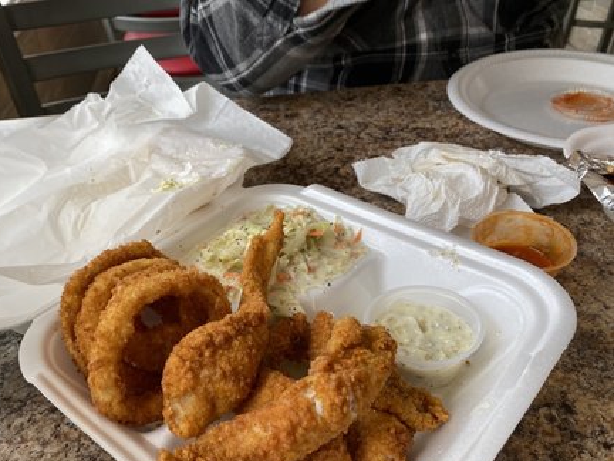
<question>When you look at this picture and think about how far things are from the camera, which would you say is nearer, the fried catfish fillet at [293, 411] or the coleslaw? Reply in plain English.</question>
<answer>From the camera's viewpoint, the closer of the fried catfish fillet at [293, 411] and the coleslaw is the fried catfish fillet.</answer>
<question>What is the longest measurement of the coleslaw? Give it in millimetres. Reply in plain English.</question>
<answer>Lengthwise, the coleslaw comes in at around 107 millimeters.</answer>
<question>In this picture, how far from the camera is the onion ring at [124, 332]? Give it in millimetres. Reply in plain English.</question>
<answer>The picture puts the onion ring at [124, 332] at a depth of 444 millimeters.</answer>
<question>Report the longest visible dimension of the onion ring at [124, 332]. Give it in millimetres. Reply in plain English.</question>
<answer>The span of the onion ring at [124, 332] along its longest direction is 83 millimeters.</answer>
